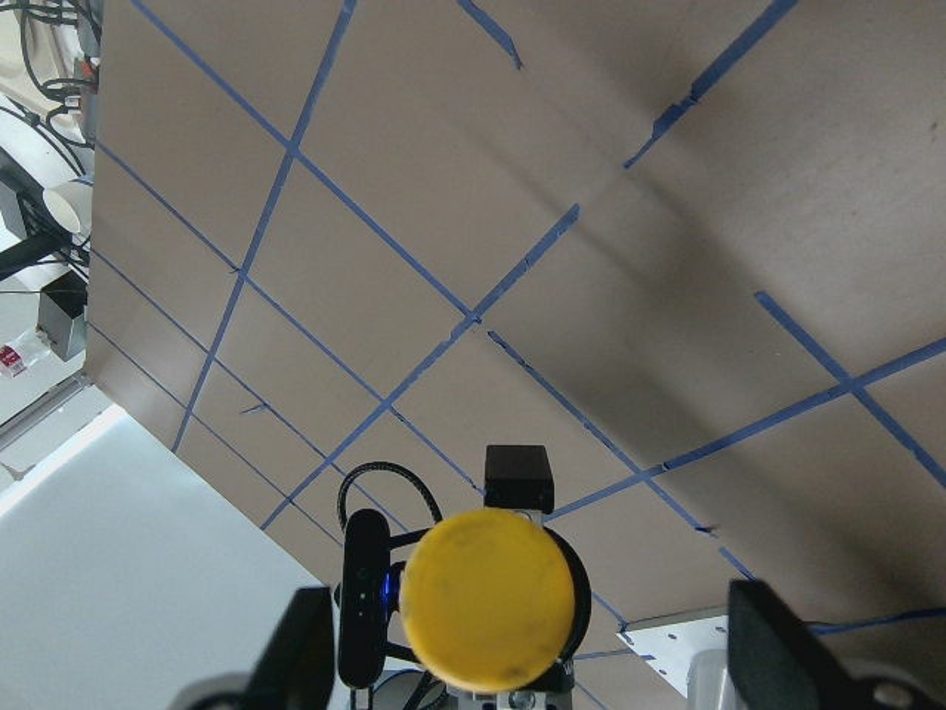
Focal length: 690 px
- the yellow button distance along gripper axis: 12 mm
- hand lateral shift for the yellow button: left 9 mm
